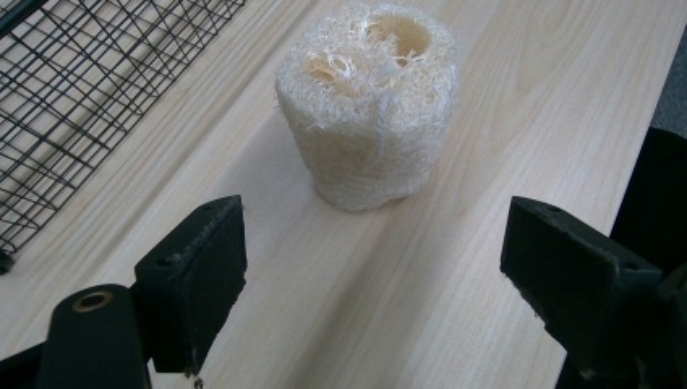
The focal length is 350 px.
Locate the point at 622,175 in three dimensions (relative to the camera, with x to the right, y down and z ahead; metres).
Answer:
(0.147, -0.010, 0.184)

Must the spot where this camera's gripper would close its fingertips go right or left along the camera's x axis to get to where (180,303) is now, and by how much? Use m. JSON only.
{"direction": "left", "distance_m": 0.040}

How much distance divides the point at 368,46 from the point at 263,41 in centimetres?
12.0

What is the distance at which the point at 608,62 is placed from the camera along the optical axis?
207 mm

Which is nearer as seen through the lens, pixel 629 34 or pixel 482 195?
pixel 482 195

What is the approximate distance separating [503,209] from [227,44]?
185mm

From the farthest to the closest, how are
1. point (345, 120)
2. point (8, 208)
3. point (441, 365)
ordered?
point (8, 208) → point (441, 365) → point (345, 120)

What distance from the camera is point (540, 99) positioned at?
0.656 feet

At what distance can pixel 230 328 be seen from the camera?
163mm

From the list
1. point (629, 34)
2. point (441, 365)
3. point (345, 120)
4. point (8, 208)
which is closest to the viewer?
point (345, 120)

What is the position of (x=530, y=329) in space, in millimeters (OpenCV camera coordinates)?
(86, 62, 161)

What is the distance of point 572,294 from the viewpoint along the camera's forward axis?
2.89 inches

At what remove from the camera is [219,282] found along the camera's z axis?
81 millimetres

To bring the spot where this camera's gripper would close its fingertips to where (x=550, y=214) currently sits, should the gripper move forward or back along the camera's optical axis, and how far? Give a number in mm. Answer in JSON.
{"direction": "back", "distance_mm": 30}

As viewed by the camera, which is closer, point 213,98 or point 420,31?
point 420,31

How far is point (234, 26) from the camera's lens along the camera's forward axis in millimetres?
219

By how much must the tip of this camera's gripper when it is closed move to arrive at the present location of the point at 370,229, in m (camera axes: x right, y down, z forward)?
(0.004, 0.010, 0.064)

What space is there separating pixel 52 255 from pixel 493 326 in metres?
0.217

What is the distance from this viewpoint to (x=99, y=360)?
5.0 centimetres

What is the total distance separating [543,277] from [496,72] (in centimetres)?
16.1

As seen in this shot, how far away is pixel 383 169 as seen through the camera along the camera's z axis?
129mm

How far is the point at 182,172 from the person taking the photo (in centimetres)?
18.7

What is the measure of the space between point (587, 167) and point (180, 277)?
0.666 ft

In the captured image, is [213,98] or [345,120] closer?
[345,120]

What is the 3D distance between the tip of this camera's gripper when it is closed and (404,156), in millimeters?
23

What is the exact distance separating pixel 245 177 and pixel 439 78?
4.59 inches

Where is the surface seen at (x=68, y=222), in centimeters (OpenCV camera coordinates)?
(-14.1, 1.4, 17.9)
